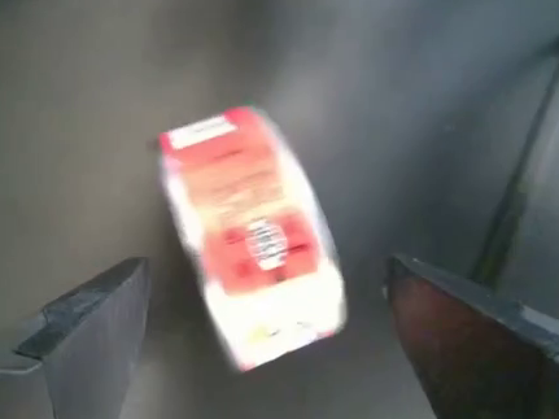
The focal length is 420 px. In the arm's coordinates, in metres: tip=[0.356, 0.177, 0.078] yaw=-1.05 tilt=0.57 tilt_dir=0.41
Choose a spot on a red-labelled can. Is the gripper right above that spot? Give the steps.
Red-labelled can: at (250, 252)
Spot straight below the gripper: (272, 271)
Error right in the image ≈ -0.007 m
Error up in the image ≈ 0.004 m
Image right, in the arm's axes = (cos(yaw), sin(yaw)) = (cos(-1.05), sin(-1.05)) = (0.498, -0.867)
Image up, in the arm's axes = (-sin(yaw), cos(yaw)) = (0.867, 0.498)
Move = error right × image right + error up × image up = -0.007 × (0.498, -0.867) + 0.004 × (0.867, 0.498) = (0.000, 0.008) m
New position = tip + move = (0.356, 0.177) + (0.000, 0.008) = (0.356, 0.185) m
Length of the move = √(0.000² + 0.008²) = 0.008 m
Lined up (within 0.02 m)? 0.008 < 0.02, so yes
